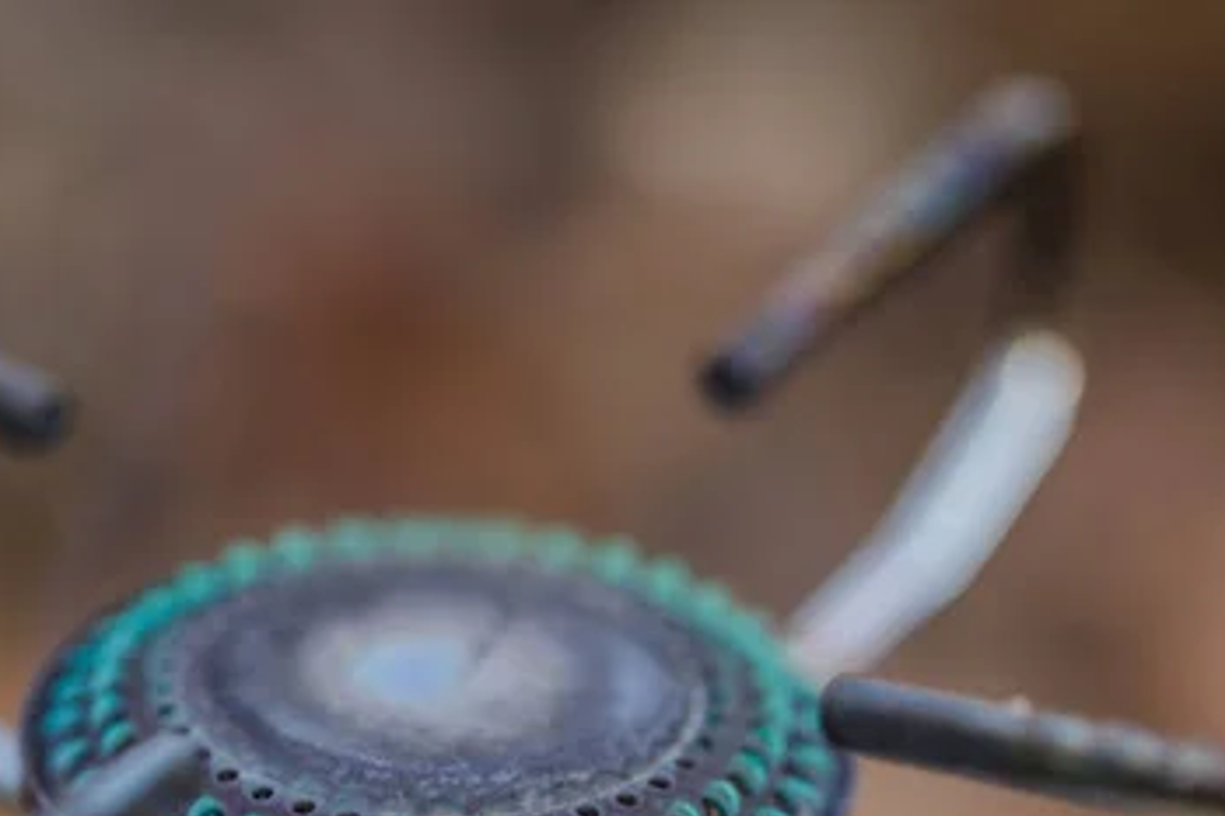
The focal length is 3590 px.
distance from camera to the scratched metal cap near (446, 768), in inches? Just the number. 7.0
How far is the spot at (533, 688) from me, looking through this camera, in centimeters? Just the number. 18.6
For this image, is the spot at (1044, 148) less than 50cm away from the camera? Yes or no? Yes
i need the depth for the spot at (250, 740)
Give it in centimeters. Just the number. 17.9
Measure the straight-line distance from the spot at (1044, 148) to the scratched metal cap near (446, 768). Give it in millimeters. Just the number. 63
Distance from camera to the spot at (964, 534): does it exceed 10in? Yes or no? No
